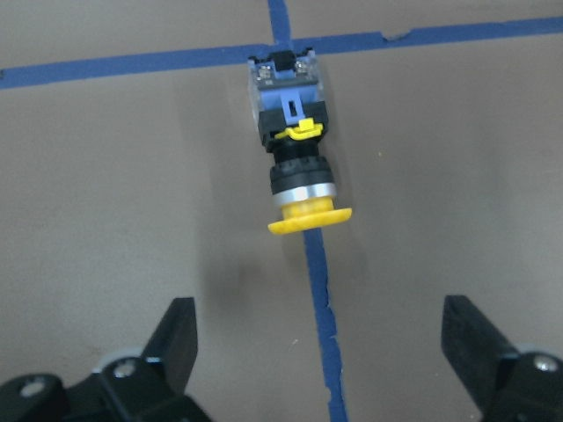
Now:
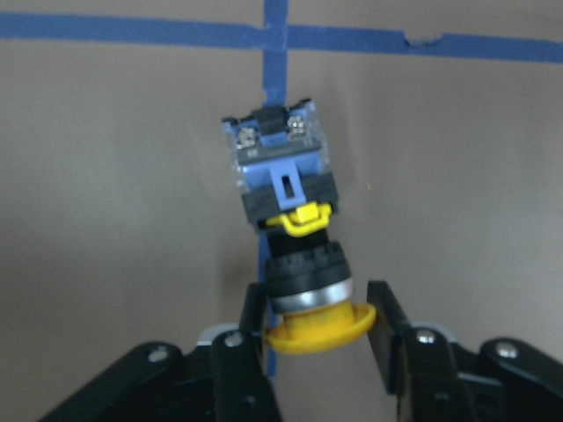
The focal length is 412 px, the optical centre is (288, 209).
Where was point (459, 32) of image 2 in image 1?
[424, 26]
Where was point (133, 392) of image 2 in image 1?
on the gripper
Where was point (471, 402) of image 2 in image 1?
on the gripper
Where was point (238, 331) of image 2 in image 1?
on the gripper
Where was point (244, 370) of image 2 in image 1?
on the gripper
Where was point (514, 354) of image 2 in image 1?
on the gripper
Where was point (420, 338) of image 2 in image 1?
on the gripper
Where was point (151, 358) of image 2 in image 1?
on the gripper
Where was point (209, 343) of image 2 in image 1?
on the gripper
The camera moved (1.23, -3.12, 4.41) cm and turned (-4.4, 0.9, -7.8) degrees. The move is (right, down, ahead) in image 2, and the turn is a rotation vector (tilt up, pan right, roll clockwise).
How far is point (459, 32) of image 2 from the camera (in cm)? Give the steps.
Same point in image 1: (424, 26)
Lens distortion: small
With the camera's turn undone = (424, 26) rotated by (4.4, -0.9, 7.8) degrees = (448, 9)
Disparity in y = 9 − 32 = -23 px
Pixels from centre = 9 − 209 = -200 px
Depth = (focal length × move down − pixels from centre × move ahead) / disparity = (412 × (-3.12) − (-200) × 4.41) / (-23) = (-1285.44 − (-882)) / (-23) = -403.44 / (-23) = 17.5 cm
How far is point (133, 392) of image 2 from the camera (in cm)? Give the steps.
Same point in image 1: it moves with the camera, so can't triangulate
Depth by eye ≈ 9.5 cm
